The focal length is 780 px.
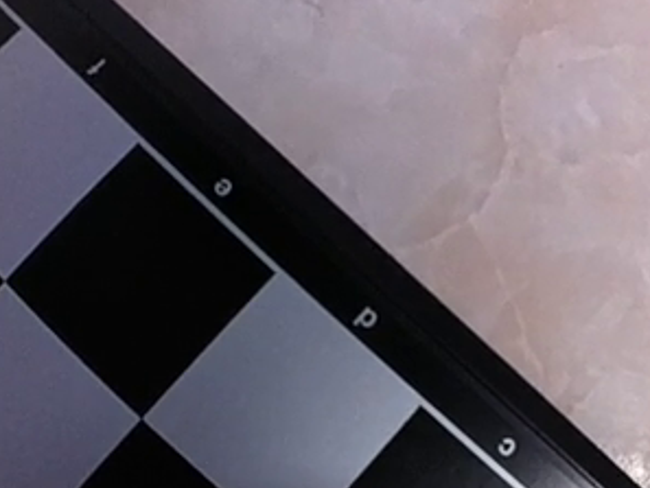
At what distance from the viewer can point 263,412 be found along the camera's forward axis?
4.71 inches

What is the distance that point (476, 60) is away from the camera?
15.4 cm

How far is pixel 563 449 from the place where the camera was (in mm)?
124

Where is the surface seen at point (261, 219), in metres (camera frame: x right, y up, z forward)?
(-0.010, 0.004, 0.125)

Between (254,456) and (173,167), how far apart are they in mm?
48

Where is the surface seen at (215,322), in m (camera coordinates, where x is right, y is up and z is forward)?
(-0.017, -0.012, 0.121)

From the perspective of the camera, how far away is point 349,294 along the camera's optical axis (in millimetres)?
125

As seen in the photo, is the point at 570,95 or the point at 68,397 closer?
the point at 68,397

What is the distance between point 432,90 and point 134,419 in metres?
0.084

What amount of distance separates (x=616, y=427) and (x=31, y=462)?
0.108 meters

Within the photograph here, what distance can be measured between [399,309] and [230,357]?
0.093 feet

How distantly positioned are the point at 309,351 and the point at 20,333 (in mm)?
47

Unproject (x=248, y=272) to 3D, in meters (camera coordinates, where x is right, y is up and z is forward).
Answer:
(-0.012, -0.005, 0.123)

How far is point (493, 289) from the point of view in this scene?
145mm

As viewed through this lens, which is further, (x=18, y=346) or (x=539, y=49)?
(x=539, y=49)

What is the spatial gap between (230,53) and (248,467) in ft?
0.257

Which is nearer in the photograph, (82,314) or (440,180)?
(82,314)

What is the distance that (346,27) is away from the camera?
0.498 ft

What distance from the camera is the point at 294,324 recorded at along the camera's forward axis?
12.3 centimetres

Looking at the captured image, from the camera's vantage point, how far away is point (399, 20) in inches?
6.04

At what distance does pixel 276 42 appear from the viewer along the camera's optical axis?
0.149 m
